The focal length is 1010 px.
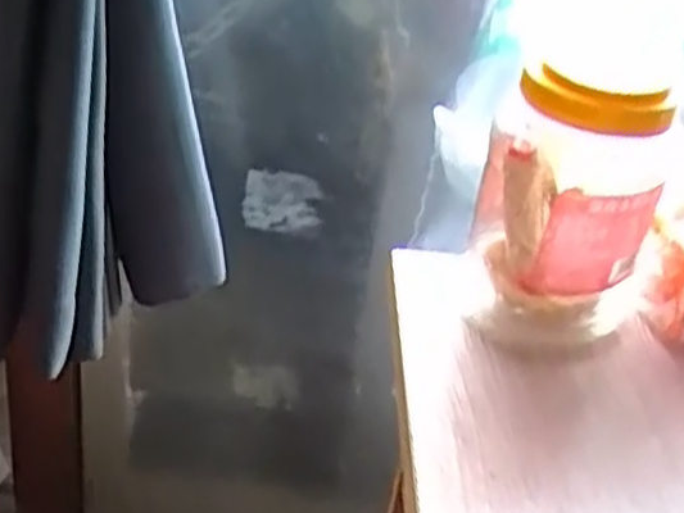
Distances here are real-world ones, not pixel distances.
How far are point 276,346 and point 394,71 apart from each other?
485 mm

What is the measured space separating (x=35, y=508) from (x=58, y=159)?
0.48 meters

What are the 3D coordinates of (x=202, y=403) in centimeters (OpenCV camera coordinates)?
(-19.7, 20.7, 141.3)

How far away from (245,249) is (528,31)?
0.45 metres

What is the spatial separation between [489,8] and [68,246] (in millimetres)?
620

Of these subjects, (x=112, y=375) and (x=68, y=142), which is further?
(x=112, y=375)

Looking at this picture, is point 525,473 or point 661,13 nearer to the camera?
point 525,473

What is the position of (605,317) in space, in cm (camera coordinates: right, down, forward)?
(16.6, 3.8, 64.3)

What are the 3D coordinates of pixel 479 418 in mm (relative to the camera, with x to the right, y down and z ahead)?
(73, 87, 542)

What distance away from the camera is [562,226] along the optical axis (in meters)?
0.56

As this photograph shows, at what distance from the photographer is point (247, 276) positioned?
4.147 ft

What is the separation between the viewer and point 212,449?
1.46 metres

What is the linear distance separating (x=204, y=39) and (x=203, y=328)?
42.8 centimetres

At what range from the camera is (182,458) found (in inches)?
57.81

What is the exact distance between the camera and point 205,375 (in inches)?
54.11

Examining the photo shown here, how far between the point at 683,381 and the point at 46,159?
1.331 ft

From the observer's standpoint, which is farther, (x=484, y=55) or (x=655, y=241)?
(x=484, y=55)

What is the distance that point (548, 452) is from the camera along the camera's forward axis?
0.54m

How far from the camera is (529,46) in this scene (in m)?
1.14

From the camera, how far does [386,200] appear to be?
105.1 centimetres

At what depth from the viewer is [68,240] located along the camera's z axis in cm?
66.4

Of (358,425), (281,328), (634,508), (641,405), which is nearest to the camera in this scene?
(634,508)

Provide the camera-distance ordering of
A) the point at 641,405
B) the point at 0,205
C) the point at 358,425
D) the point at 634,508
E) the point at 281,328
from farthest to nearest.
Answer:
the point at 281,328, the point at 358,425, the point at 0,205, the point at 641,405, the point at 634,508
